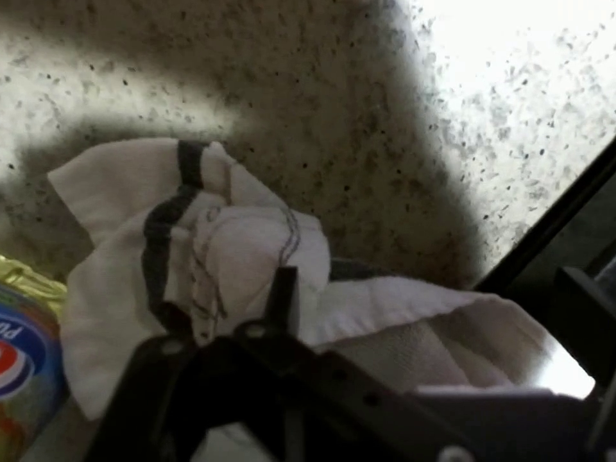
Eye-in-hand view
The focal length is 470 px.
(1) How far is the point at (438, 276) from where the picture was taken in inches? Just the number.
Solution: 9.4
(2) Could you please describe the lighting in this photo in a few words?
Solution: Uneven, with bright patches and dark shadows
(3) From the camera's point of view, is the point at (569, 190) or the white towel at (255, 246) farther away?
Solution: point at (569, 190)
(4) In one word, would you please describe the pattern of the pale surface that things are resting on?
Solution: Speckled
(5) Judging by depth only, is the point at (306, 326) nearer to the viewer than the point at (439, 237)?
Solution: yes
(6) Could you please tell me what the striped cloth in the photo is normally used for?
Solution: It is normally used for drying or wiping things, such as dishes.
